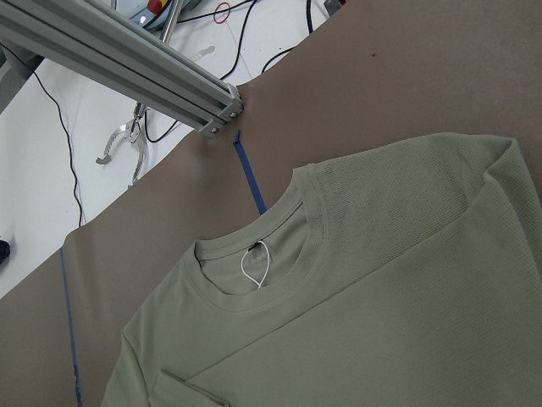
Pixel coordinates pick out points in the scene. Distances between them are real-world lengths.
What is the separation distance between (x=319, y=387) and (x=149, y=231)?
0.31 meters

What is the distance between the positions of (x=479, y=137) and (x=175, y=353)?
0.41 metres

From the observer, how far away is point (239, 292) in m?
0.44

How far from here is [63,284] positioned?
0.65 m

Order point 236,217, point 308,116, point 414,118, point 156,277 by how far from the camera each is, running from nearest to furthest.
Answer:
point 414,118 → point 308,116 → point 236,217 → point 156,277

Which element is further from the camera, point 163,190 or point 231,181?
point 163,190

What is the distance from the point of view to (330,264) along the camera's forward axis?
0.39 m

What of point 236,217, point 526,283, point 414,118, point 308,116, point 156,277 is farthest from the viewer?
point 156,277

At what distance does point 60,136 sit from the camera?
968 mm

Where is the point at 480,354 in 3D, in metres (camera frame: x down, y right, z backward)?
(0.115, 0.158, -0.296)

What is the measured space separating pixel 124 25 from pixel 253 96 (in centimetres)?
17.0

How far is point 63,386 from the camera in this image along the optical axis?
59.8 centimetres

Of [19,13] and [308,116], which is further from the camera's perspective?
[308,116]

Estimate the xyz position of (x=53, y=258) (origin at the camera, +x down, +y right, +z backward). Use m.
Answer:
(0.098, -0.381, -0.683)

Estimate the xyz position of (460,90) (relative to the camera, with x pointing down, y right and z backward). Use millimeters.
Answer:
(-99, 167, -347)

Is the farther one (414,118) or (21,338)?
(21,338)

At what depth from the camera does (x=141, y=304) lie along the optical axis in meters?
0.53

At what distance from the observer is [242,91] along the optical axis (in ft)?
1.59

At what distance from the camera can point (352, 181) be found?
38.8 centimetres

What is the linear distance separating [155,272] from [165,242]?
43mm

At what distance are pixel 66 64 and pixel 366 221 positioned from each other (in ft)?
1.02

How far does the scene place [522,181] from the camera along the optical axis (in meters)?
0.30

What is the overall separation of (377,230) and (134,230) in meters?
0.36
